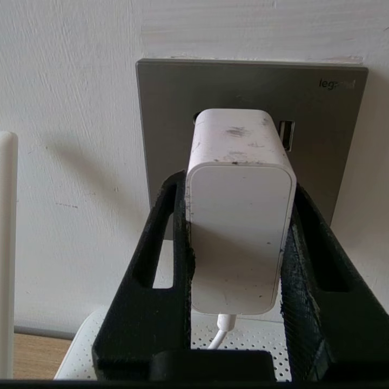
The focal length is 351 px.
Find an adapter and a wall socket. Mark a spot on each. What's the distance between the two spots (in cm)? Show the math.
Adapter: at (239, 216), depth ≈ 10.2 cm
Wall socket: at (319, 134), depth ≈ 13.2 cm
Difference across the image ≈ 4.5 cm
Depth difference = 13.2 - 10.2 = 3.0 cm
Distance = √(difference across the image² + depth difference²) = √(4.5² + 3.0²) = 5.4 cm
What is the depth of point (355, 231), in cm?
15.7
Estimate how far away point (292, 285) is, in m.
0.096
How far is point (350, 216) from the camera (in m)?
0.154
